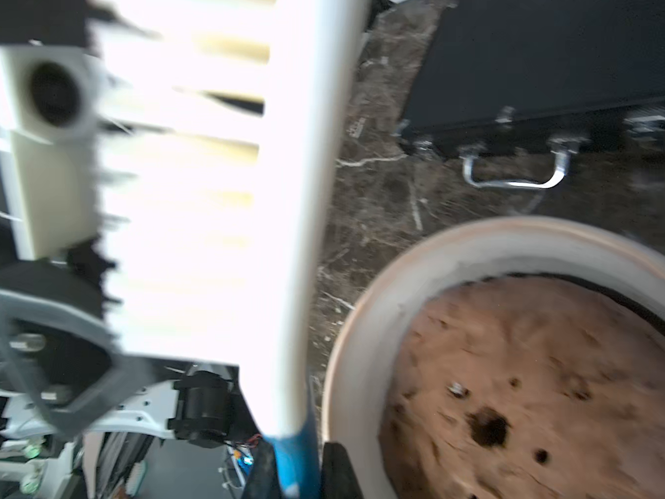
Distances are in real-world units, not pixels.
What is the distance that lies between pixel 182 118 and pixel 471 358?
22.7cm

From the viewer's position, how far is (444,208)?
0.446 meters

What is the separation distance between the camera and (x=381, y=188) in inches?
21.15

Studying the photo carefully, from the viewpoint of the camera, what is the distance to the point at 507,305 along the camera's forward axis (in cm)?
22.7

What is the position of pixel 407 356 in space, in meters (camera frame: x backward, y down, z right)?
(-0.264, 0.078, 0.057)

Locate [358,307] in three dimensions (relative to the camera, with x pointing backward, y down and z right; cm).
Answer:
(-24.0, 3.9, 1.8)

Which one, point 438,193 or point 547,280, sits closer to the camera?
point 547,280

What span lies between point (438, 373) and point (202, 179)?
0.745ft

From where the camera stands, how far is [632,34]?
1.024 feet

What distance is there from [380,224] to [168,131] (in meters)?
0.459

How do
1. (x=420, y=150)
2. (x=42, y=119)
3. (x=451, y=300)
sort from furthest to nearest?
(x=420, y=150) → (x=451, y=300) → (x=42, y=119)

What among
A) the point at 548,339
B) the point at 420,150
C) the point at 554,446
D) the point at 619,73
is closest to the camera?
the point at 554,446

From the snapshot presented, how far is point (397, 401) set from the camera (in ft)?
0.857

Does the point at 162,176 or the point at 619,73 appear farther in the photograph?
the point at 619,73

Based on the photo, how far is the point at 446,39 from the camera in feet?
1.529

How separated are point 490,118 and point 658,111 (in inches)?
4.94

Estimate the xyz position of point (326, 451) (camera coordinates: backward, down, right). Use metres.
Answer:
(-0.077, 0.045, -0.002)

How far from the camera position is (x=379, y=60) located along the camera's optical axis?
67.9 cm

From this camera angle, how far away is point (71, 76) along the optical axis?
0.121 meters

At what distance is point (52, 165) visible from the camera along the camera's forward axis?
122mm

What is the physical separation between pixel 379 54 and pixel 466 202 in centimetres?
40.6

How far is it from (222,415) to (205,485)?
19.4cm

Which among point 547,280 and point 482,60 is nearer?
point 547,280
